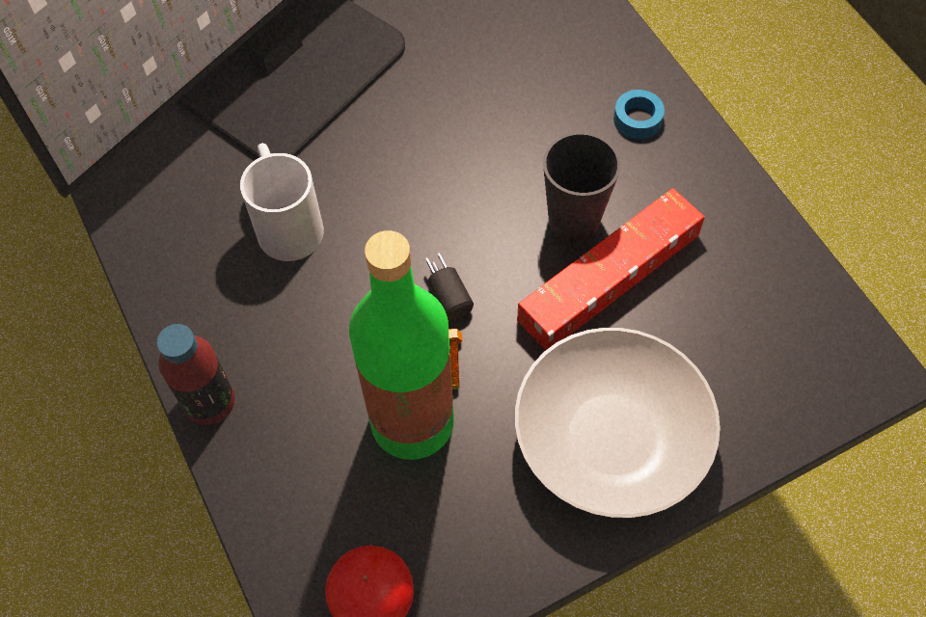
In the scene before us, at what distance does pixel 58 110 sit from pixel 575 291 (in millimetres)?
483

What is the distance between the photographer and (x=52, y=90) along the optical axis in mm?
915

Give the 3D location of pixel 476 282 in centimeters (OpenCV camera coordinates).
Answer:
(1.3, -2.5, 106.2)

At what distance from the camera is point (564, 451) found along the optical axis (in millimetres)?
975

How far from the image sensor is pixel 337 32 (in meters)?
1.20

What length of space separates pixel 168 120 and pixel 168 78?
139 millimetres

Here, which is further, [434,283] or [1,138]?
[1,138]

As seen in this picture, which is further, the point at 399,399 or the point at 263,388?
the point at 263,388

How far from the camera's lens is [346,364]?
3.356 feet

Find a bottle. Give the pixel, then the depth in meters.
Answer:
[194, 375], 0.915 meters

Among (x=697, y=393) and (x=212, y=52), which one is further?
(x=212, y=52)

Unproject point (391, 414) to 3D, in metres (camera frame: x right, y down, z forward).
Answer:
(-0.058, 0.086, 0.888)

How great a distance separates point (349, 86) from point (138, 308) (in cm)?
32.5

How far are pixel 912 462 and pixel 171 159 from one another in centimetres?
113.5

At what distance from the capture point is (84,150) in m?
0.99

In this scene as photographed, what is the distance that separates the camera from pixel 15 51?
86.0 cm

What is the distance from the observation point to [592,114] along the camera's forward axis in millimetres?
1157

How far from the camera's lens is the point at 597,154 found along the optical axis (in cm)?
103.6
